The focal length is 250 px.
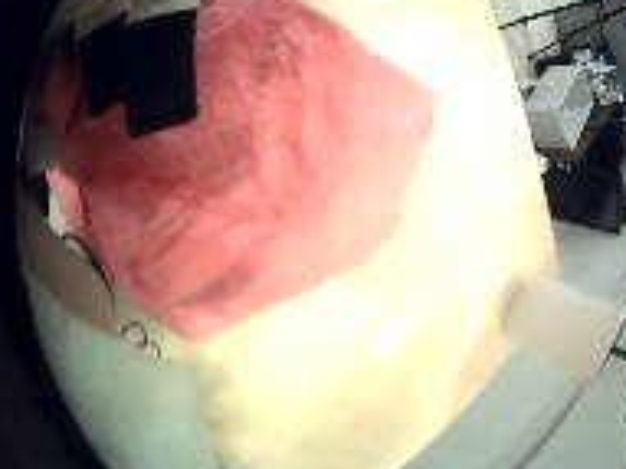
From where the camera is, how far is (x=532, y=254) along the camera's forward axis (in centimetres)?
34.2

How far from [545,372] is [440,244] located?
2.898 feet

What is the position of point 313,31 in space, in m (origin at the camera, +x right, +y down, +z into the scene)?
(-0.018, -0.149, 0.163)

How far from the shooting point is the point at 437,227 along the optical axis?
282mm

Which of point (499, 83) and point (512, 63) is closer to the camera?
point (499, 83)

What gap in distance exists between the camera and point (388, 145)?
206 millimetres

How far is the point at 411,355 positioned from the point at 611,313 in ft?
1.128

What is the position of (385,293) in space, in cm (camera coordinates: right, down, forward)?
(8.2, 7.3, 29.8)

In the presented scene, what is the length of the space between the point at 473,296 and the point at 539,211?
21.0 centimetres

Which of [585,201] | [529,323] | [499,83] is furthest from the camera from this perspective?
[585,201]

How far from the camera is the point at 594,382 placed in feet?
1.331

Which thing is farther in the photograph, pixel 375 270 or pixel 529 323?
pixel 529 323

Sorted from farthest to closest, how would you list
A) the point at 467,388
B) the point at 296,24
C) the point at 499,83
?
the point at 467,388
the point at 499,83
the point at 296,24

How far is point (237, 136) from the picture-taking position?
0.182 metres

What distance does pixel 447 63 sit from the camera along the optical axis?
0.211 meters

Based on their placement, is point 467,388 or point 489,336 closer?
point 489,336

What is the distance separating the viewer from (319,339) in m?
0.303

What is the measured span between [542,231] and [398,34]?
1.448 ft

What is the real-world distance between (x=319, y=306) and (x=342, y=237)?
9.7 cm

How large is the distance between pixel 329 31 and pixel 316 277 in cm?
20.8

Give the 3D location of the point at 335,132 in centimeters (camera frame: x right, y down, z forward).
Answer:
(1.3, -7.9, 19.3)

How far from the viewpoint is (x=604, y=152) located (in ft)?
2.007

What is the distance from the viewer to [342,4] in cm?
18.5
